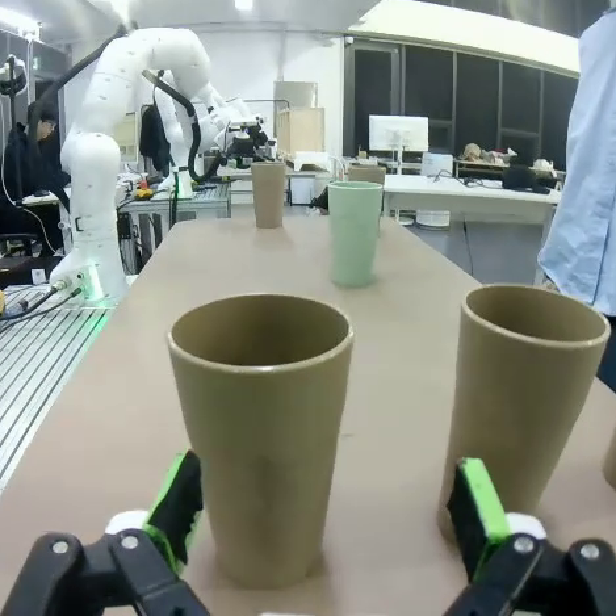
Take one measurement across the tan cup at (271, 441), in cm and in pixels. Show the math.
Actual span ≈ 7.0 cm
Opposite edges: (189, 441), (336, 441)
Apparent span = 336 − 189 = 147 px
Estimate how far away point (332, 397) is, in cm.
20.3
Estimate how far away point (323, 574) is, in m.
0.262
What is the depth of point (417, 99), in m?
5.680
